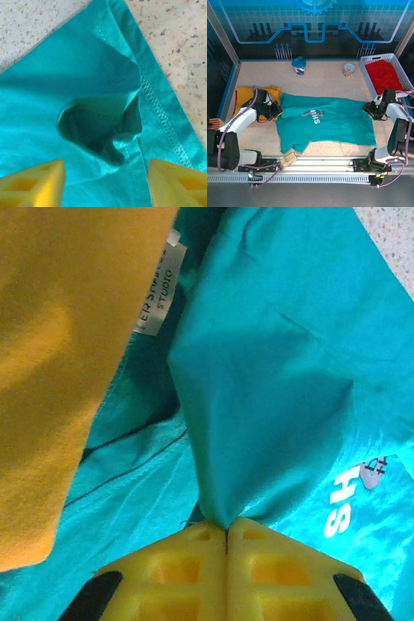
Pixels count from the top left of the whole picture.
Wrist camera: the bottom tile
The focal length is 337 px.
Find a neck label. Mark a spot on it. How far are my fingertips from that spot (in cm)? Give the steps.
Where the fingertips would meet: pixel (226, 536), depth: about 9.3 cm
Neck label: pixel (157, 292), depth: about 13.6 cm
Forward = object depth - fingertip depth = 13.6 - 9.3 = 4.3 cm
Right of the fingertips: about -2.7 cm
Down from the fingertips: about -8.3 cm
Straight-line distance = sqrt(forward^2 + right^2 + down^2) = sqrt(4.3^2 + (-2.7)^2 + (-8.3)^2) = 9.7 cm
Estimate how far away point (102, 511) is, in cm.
14.8
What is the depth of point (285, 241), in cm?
16.4
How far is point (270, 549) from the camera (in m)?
0.071
